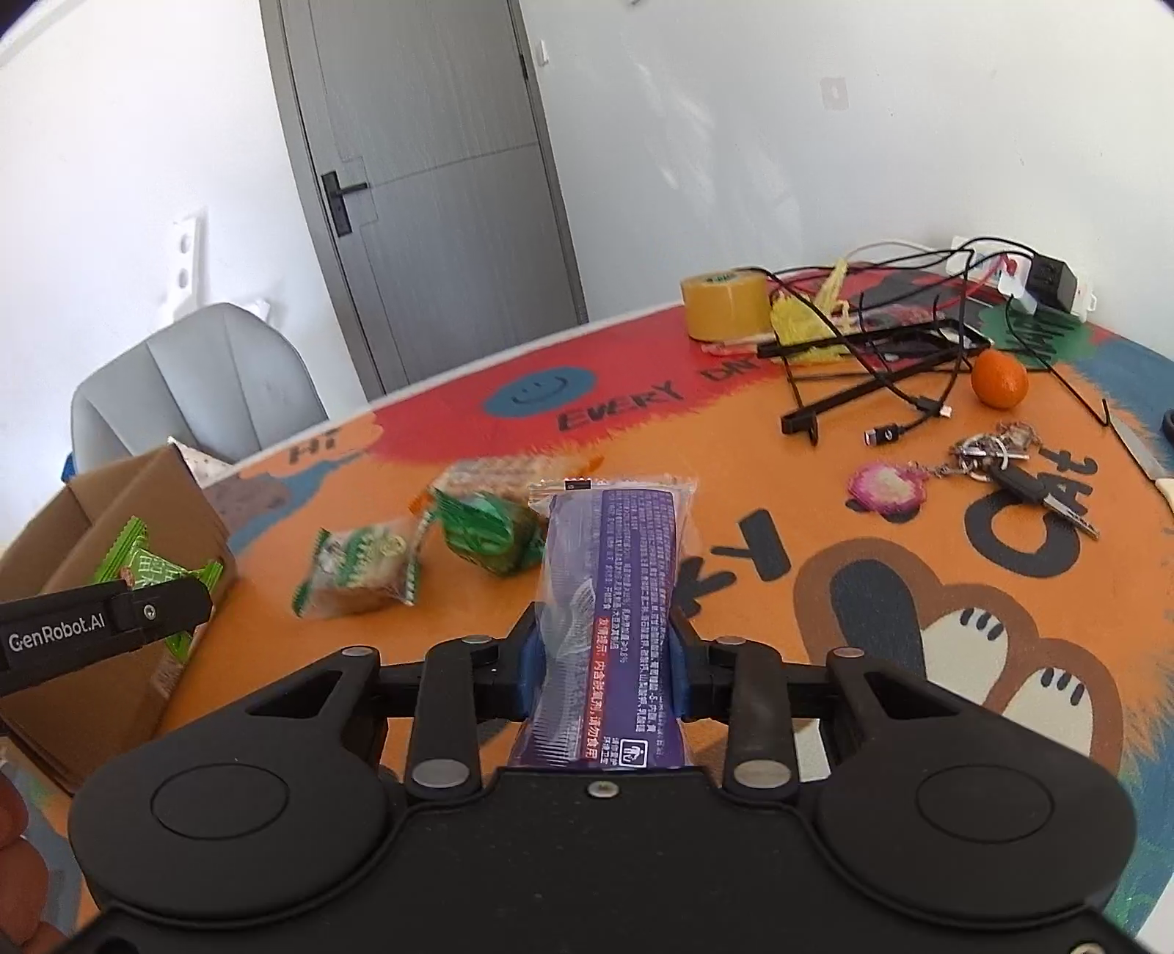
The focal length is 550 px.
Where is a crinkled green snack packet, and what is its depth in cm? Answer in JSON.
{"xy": [491, 531], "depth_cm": 23.3}
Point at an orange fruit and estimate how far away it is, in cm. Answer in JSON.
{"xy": [996, 379], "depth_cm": 28.7}
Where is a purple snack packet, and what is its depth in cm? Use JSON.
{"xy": [609, 568], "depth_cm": 13.2}
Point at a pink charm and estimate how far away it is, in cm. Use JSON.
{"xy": [886, 488], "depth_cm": 25.8}
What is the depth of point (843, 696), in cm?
7.6
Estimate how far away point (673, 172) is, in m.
1.098
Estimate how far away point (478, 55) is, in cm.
142.1
